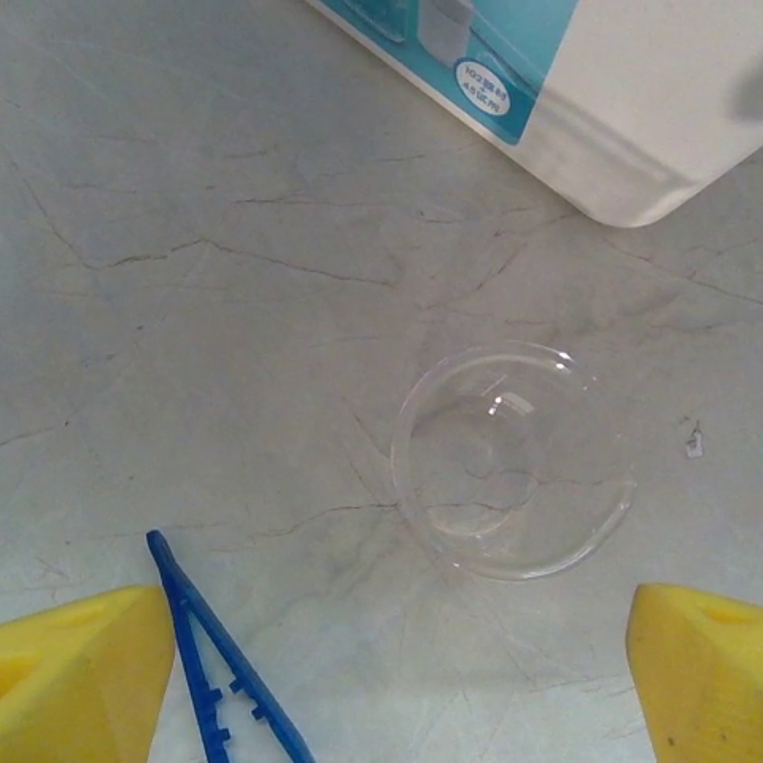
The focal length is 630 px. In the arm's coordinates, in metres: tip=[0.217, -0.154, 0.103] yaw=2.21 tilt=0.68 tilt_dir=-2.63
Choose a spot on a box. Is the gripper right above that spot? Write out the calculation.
Box: at (690, 113)
Spot straight below the gripper: (366, 575)
Gap right in the picture: about 0.064 m
Gap up in the picture: about 0.098 m
Picture right, in the arm's axes = (cos(yaw), sin(yaw)) = (cos(2.21), sin(2.21)) = (-0.597, 0.803)
Picture up, in the arm's axes = (-sin(yaw), cos(yaw)) = (-0.803, -0.597)
Move = gap right * picture right + gap up * picture up = 0.064 * (-0.597, 0.803) + 0.098 * (-0.803, -0.597) = (-0.117, -0.007) m
Goal = tip + move = (0.217, -0.154) + (-0.117, -0.007) = (0.100, -0.161) m
Distance to move = sqrt((-0.117)^2 + (-0.007)^2) = 0.117 m
Lined up (within 0.02 m)? 0.117 >= 0.02, so no
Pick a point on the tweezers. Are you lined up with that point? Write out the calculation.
Tweezers: at (191, 655)
Spot straight below the gripper: (366, 575)
Gap right in the picture: about -0.048 m
Gap up in the picture: about -0.021 m
Picture right, in the arm's axes = (cos(yaw), sin(yaw)) = (cos(2.21), sin(2.21)) = (-0.597, 0.803)
Picture up, in the arm's axes = (-sin(yaw), cos(yaw)) = (-0.803, -0.597)
Move = gap right * picture right + gap up * picture up = -0.048 * (-0.597, 0.803) + (-0.021) * (-0.803, -0.597) = (0.046, -0.026) m
Goal = tip + move = (0.217, -0.154) + (0.046, -0.026) = (0.263, -0.180) m
Distance to move = sqrt(0.046^2 + (-0.026)^2) = 0.053 m
Lined up (within 0.02 m)? 0.053 >= 0.02, so no
